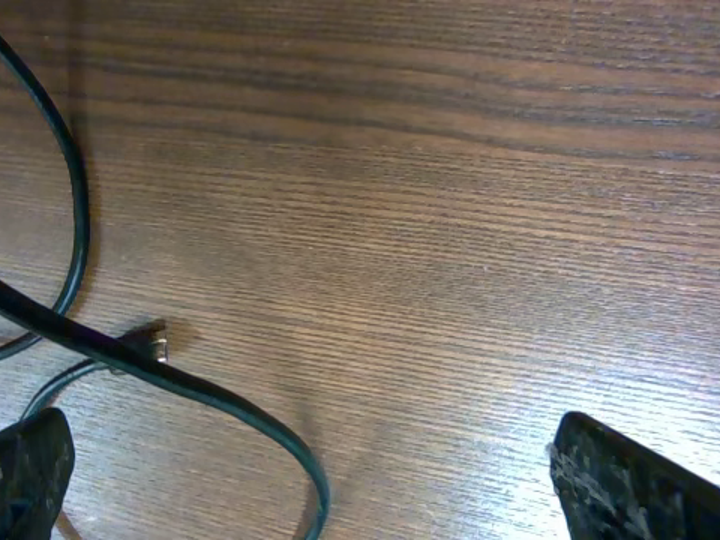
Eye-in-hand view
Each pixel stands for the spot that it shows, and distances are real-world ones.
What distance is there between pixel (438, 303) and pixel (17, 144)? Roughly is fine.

18 centimetres

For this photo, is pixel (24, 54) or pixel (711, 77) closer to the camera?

Pixel (711, 77)

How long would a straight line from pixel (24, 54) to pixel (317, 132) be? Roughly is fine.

13 centimetres

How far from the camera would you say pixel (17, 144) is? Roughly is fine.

19 centimetres

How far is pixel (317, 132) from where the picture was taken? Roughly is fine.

18 centimetres

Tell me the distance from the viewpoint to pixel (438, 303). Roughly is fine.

18 centimetres

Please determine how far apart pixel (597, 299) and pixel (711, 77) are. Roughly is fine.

8 centimetres

